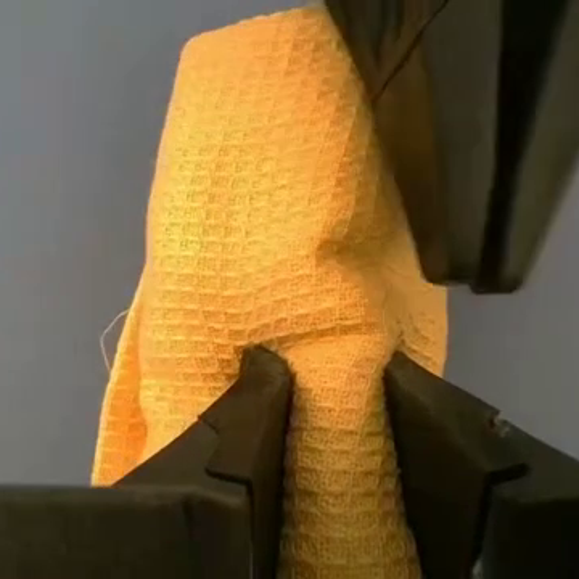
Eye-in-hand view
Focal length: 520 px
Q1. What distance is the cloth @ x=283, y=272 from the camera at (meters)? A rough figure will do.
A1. 0.10 m

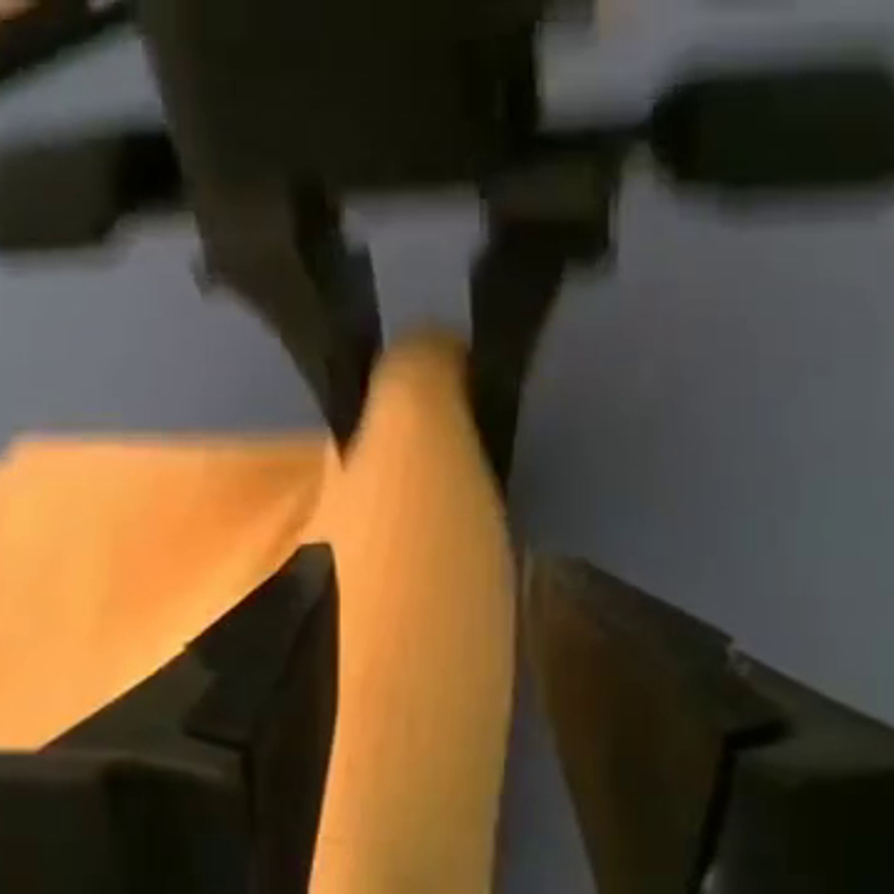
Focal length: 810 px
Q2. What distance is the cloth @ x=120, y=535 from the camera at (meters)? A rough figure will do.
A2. 0.27 m

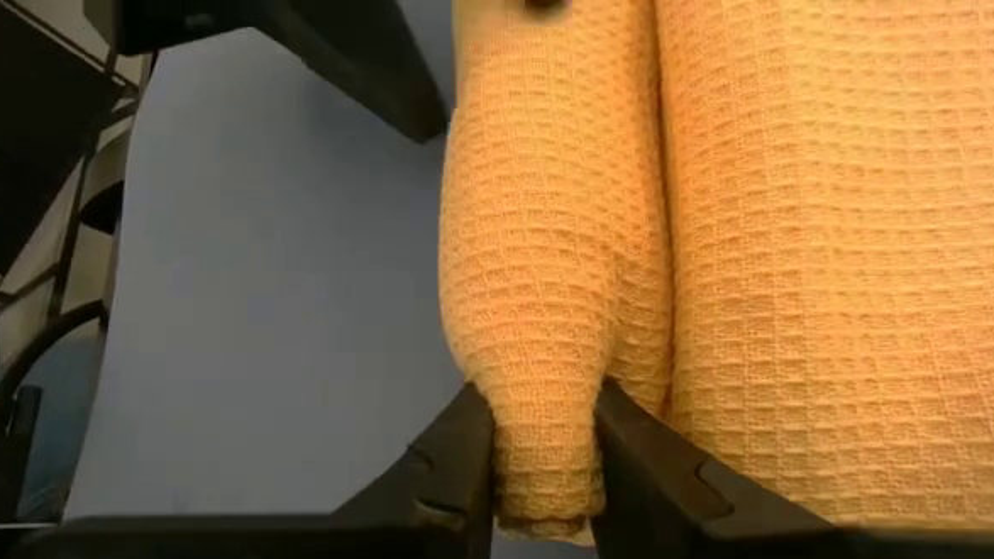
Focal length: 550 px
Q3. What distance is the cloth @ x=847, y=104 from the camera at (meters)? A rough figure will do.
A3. 0.10 m

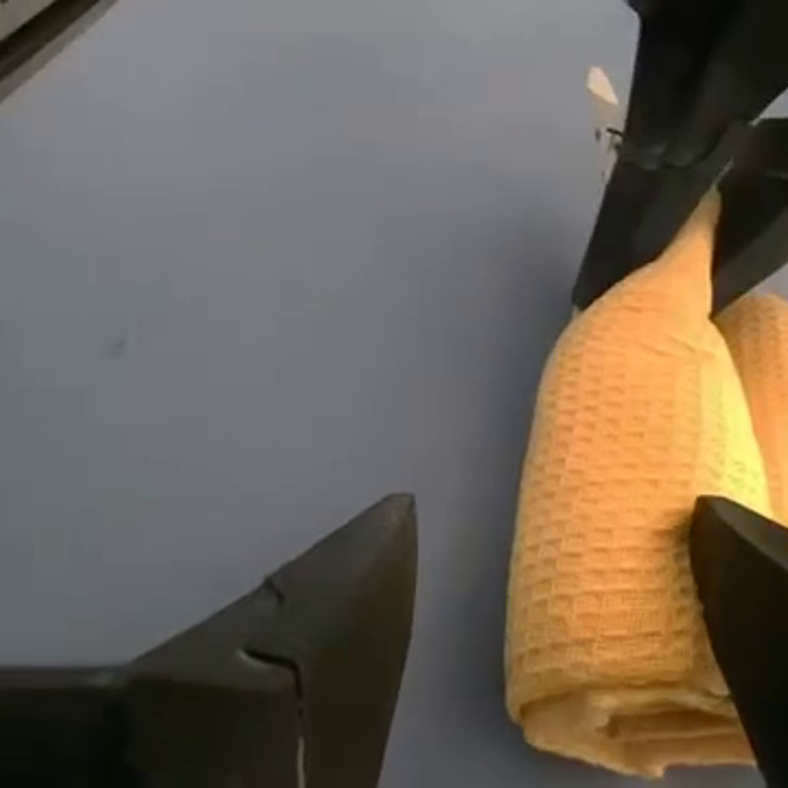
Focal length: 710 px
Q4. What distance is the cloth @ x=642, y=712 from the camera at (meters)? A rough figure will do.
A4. 0.11 m

